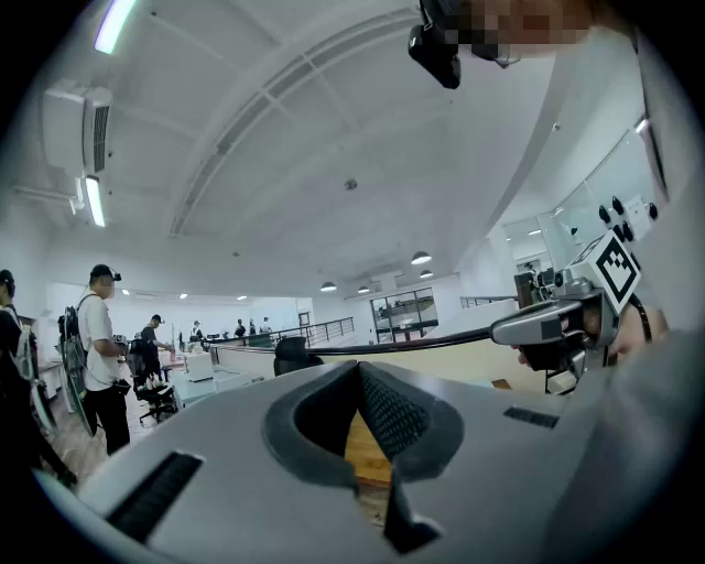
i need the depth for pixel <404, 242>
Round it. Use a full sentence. The z-distance from the camera to pixel <404, 242> is 5.0 m.
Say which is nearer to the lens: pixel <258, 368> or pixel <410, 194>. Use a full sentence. Of pixel <258, 368> and pixel <410, 194>, the lower depth value goes to pixel <258, 368>.
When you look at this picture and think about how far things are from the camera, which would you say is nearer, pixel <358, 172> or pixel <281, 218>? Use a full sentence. Of pixel <358, 172> and pixel <281, 218>, the one in front from the camera's view is pixel <358, 172>.
